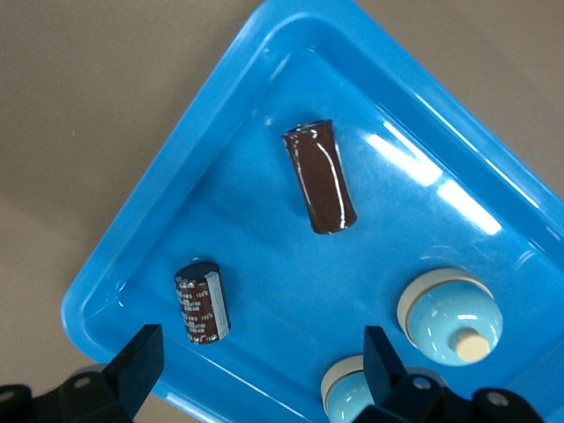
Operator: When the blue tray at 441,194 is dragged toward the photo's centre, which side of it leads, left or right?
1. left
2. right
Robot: 1. left
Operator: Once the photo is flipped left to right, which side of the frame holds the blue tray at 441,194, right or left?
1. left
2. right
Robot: 1. left
